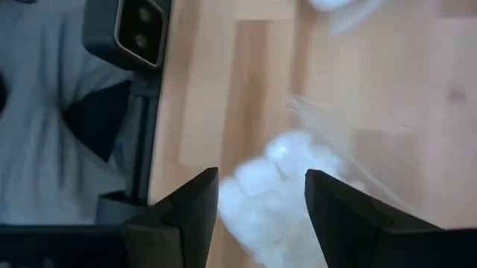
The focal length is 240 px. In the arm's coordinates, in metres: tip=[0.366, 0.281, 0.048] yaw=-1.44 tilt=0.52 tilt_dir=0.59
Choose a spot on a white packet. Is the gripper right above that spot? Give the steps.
White packet: at (276, 192)
Spot straight below the gripper: (272, 171)
Gap right in the image ~ 0.002 m
Gap up in the image ~ -0.013 m
Image right, in the arm's axes = (cos(yaw), sin(yaw)) = (cos(-1.44), sin(-1.44)) = (0.130, -0.991)
Image up, in the arm's axes = (-sin(yaw), cos(yaw)) = (0.991, 0.130)
Move = gap right * image right + gap up * image up = 0.002 * (0.130, -0.991) + (-0.013) * (0.991, 0.130) = (-0.013, -0.004) m
New position = tip + move = (0.366, 0.281) + (-0.013, -0.004) = (0.353, 0.277) m
Length of the move = sqrt((-0.013)**2 + (-0.004)**2) = 0.014 m
Lined up (within 0.02 m)? 0.014 < 0.02, so yes
